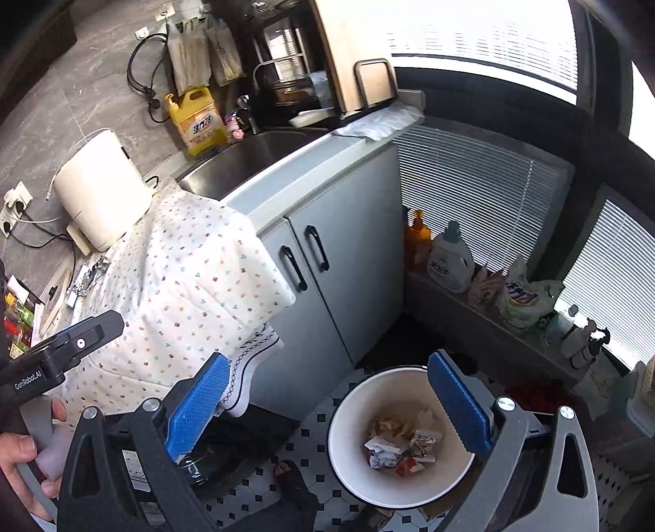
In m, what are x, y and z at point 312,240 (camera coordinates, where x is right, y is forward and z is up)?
(-0.027, 0.478, 0.076)

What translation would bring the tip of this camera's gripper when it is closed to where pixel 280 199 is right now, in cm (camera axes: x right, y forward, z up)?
(-7.2, 23.4, 15.9)

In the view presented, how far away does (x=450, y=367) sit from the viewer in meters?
0.09

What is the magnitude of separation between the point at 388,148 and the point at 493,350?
2.551 feet

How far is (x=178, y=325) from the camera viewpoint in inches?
12.32

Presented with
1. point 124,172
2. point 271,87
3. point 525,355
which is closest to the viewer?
point 124,172

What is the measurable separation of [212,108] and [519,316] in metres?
1.11

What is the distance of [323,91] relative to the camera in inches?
17.24

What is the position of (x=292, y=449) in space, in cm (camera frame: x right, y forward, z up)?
(-15.4, 91.1, -73.6)

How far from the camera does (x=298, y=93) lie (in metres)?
0.48

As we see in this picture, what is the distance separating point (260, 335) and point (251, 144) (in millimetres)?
537

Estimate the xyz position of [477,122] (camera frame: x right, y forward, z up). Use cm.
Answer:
(35.7, 43.3, 37.7)

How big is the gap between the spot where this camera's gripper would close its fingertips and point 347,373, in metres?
0.94

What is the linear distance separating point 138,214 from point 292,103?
0.47 m

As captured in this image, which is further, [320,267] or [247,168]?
[247,168]

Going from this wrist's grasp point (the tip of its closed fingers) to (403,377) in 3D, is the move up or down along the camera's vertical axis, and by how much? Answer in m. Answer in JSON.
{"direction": "down", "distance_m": 0.130}

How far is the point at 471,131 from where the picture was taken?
1.515ft

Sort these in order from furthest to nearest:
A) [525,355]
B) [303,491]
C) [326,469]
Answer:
[326,469], [303,491], [525,355]

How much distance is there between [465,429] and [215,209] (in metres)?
0.40

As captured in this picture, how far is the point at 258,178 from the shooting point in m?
0.41

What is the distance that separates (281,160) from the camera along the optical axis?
422 mm

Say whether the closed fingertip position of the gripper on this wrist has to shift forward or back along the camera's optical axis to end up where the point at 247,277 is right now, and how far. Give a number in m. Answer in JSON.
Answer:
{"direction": "forward", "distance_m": 0.239}

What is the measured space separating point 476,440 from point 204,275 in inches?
13.58

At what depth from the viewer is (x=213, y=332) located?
0.36 metres

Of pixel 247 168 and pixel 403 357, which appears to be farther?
pixel 403 357

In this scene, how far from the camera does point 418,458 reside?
431 millimetres

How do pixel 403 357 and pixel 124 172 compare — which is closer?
pixel 124 172
